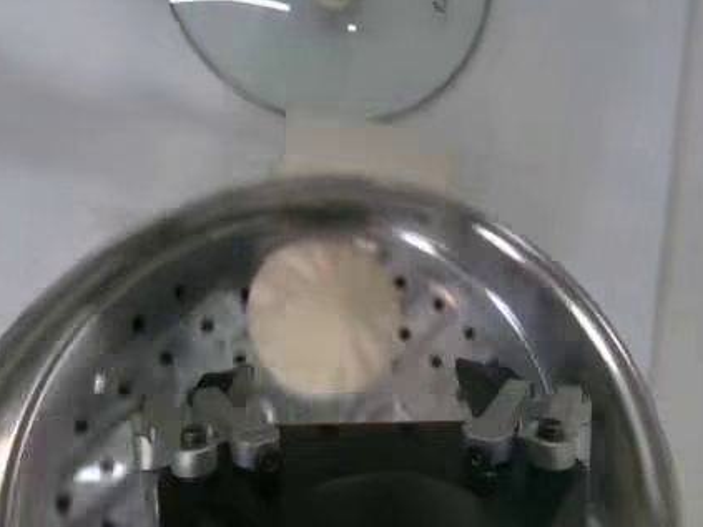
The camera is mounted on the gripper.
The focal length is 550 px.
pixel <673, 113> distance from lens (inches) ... 20.3
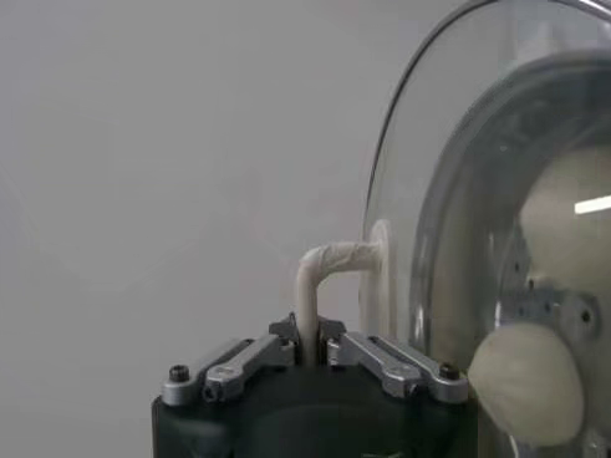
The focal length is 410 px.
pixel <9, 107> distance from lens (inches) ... 20.4
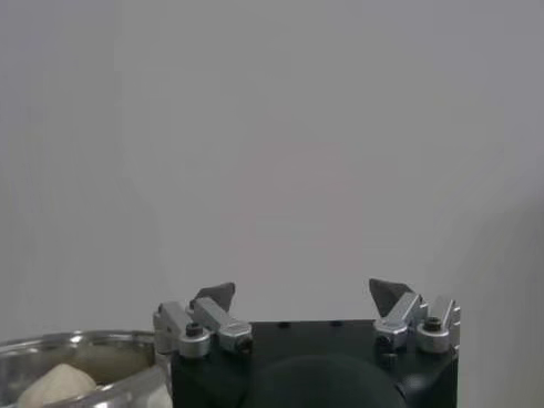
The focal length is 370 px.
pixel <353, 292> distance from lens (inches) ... 26.1
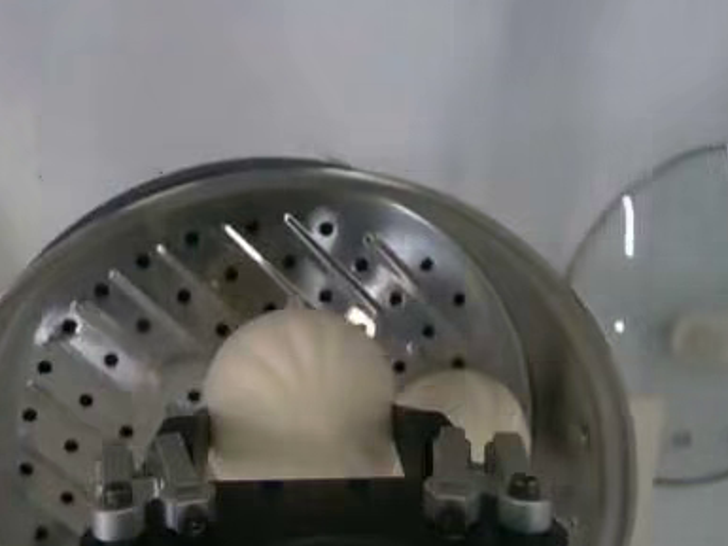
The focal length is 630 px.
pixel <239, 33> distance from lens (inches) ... 16.0
